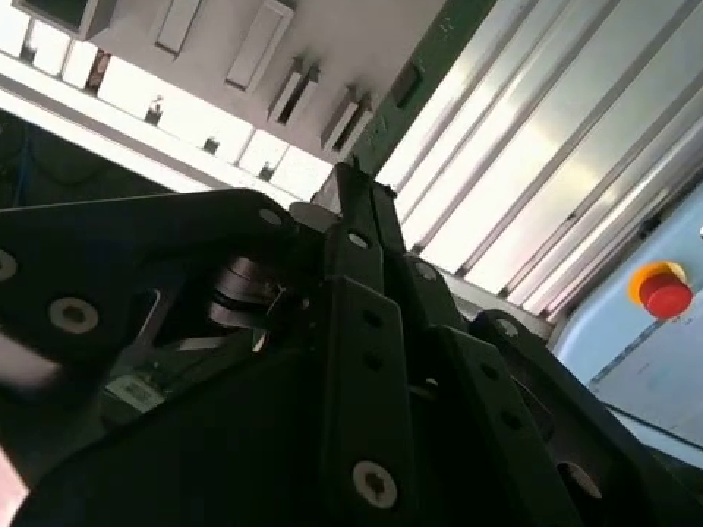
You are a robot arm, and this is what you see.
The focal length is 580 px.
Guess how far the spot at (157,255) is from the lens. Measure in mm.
It's about 91 mm away.
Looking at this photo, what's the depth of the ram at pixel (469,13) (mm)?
The ram at pixel (469,13) sits about 162 mm away.
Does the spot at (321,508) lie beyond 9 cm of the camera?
No.
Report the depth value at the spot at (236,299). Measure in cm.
11.2 cm, roughly.
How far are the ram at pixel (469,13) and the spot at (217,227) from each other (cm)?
Straight line: 10.3 cm.
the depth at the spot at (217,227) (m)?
It's roughly 0.104 m from the lens.
